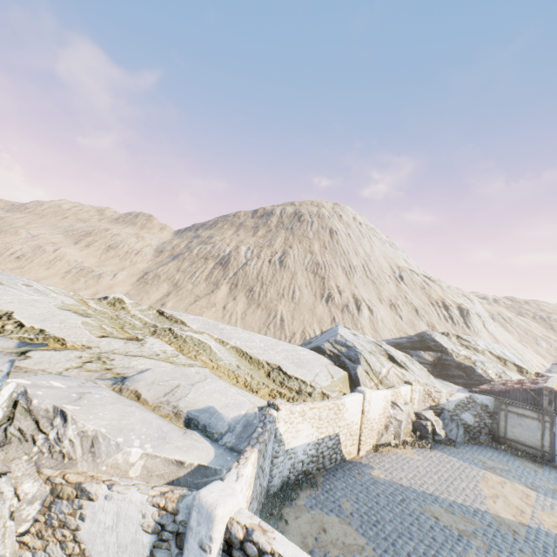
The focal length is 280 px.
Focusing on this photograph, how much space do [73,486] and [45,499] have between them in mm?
592

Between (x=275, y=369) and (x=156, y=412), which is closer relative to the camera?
(x=156, y=412)

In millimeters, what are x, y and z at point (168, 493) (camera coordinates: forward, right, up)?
(5191, -2052, -4015)

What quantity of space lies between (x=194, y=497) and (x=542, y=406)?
22.2m

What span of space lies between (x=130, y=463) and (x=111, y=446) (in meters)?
0.57

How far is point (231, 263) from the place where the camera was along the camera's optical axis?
6462 cm

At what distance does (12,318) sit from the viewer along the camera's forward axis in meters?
11.2

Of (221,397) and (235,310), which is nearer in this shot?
(221,397)

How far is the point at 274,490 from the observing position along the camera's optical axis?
10.2 m

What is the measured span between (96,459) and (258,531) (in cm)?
363

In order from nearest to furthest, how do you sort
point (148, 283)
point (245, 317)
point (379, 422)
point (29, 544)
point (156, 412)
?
point (29, 544), point (156, 412), point (379, 422), point (245, 317), point (148, 283)

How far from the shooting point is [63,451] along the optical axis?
564 cm

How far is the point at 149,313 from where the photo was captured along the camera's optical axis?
634 inches

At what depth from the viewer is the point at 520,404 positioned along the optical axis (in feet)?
59.2

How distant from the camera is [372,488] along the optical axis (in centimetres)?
1159

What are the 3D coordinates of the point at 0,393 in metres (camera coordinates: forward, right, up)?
(5.84, -5.83, -2.42)

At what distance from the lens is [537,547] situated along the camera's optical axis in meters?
9.52

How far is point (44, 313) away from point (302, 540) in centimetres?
1302

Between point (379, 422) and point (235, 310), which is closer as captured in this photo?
point (379, 422)

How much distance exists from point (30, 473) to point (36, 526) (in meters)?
0.95

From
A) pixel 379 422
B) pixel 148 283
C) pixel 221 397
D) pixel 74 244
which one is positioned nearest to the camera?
pixel 221 397

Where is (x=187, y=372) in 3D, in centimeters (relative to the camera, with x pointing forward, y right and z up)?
(1020, -333, -343)

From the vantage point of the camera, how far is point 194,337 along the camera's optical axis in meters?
15.3
